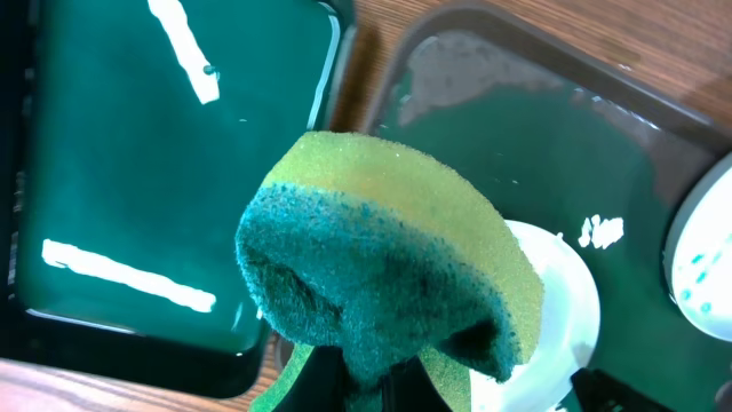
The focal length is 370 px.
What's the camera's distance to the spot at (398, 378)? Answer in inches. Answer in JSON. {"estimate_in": 2.6}
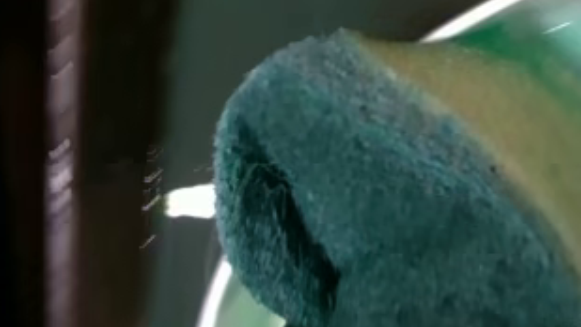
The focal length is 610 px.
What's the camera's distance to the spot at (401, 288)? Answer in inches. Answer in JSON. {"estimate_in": 2.8}
